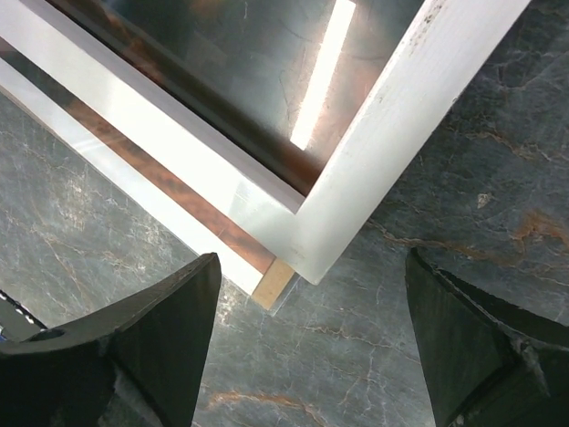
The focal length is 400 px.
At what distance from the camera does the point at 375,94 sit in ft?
0.350

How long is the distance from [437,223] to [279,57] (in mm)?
82

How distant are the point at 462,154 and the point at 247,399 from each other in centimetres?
18.8

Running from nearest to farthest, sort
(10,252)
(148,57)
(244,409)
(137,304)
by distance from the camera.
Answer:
1. (137,304)
2. (148,57)
3. (244,409)
4. (10,252)

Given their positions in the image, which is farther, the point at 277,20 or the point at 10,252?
the point at 10,252

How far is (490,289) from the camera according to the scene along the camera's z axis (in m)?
0.138

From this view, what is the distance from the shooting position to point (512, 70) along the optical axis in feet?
0.362

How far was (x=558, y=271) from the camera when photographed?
0.124 metres

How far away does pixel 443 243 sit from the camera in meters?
0.140

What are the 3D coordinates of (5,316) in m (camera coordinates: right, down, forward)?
(-0.238, 0.088, 0.356)

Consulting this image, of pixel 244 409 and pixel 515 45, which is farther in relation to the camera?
pixel 244 409

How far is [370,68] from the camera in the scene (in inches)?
5.05

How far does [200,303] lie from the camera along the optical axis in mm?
123

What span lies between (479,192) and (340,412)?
0.452 ft

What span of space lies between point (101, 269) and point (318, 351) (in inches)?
5.90

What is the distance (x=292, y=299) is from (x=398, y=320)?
2.02 inches

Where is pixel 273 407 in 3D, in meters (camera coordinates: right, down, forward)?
(-0.006, 0.112, 0.227)

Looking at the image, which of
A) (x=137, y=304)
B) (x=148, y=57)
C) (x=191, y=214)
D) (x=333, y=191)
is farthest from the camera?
(x=191, y=214)

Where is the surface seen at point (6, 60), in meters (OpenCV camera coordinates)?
(-0.138, -0.076, 0.208)

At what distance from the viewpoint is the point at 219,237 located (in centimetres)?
18.7

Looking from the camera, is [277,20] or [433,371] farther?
[277,20]

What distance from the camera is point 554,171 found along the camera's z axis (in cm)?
11.4

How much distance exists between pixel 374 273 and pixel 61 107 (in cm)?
17.0
